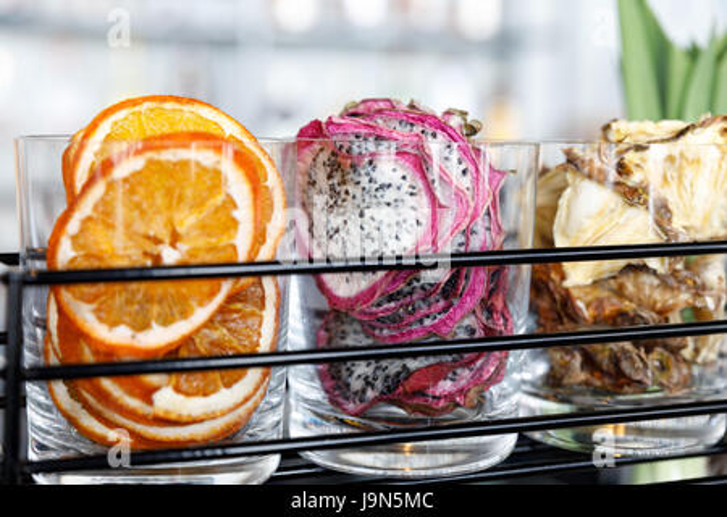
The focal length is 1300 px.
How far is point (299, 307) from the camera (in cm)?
41.2
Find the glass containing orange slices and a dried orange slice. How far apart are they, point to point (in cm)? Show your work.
Glass containing orange slices: at (152, 222), depth ≈ 36.0 cm
Dried orange slice: at (194, 386), depth ≈ 37.2 cm
Gap in the image plane ≈ 4.8 cm
Depth gap = 37.2 - 36.0 = 1.2 cm
Total distance = √(gap in the image plane² + depth gap²) = √(4.8² + 1.2²) = 4.9 cm
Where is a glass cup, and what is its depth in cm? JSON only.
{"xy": [146, 395], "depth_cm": 36.8}
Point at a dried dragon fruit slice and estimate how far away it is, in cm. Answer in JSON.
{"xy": [362, 215], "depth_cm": 38.6}
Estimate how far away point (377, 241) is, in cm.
38.4
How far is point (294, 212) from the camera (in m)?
0.385
